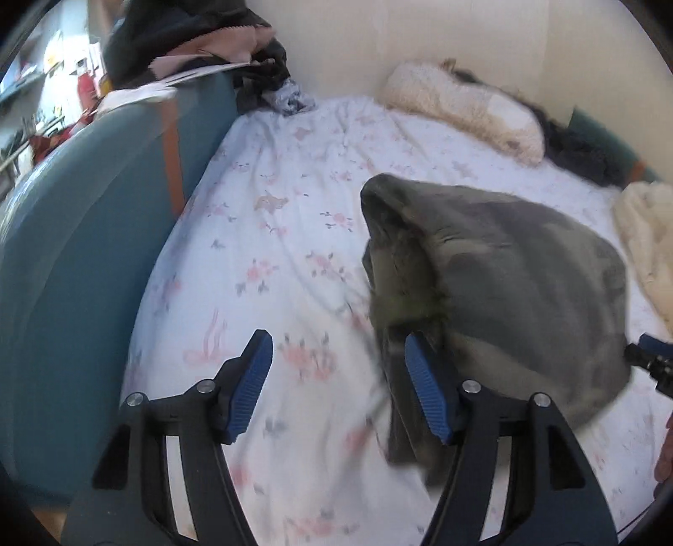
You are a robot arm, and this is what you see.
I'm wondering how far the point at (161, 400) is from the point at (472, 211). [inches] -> 7 inches.
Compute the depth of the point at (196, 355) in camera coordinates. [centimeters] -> 19 centimeters.
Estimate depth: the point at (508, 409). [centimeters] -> 6 centimeters.
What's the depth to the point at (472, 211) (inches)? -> 5 inches.
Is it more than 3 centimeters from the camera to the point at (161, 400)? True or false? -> True.
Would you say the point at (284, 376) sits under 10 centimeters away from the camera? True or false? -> False.
